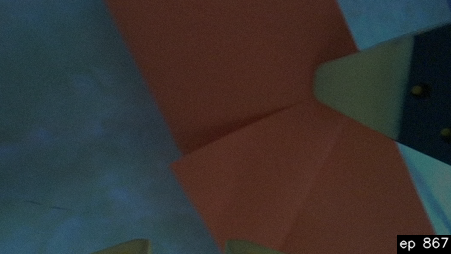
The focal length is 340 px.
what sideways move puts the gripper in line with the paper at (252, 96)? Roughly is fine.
right by 3 centimeters
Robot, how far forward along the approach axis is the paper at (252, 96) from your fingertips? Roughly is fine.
8 centimeters
